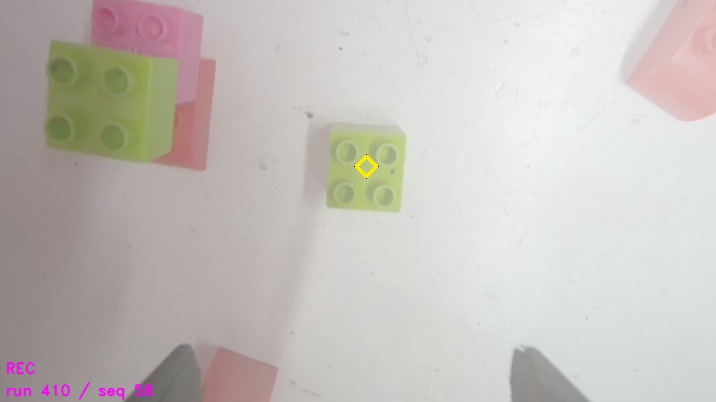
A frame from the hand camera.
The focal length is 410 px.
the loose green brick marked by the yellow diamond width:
0.03 m.
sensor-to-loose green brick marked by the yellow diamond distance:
0.17 m.
